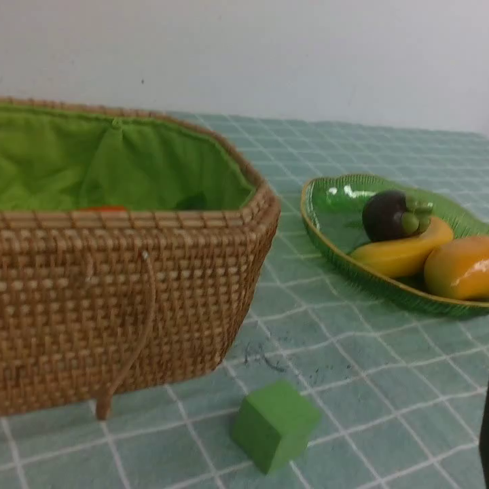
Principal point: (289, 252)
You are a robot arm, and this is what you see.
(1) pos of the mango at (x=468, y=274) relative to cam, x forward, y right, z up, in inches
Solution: (22.1, 6.4, -0.8)
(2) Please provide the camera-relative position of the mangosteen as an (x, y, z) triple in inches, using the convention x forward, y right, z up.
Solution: (24.3, 4.2, 1.6)
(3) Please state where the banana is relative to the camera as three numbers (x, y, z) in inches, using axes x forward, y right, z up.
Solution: (22.7, 3.8, -0.2)
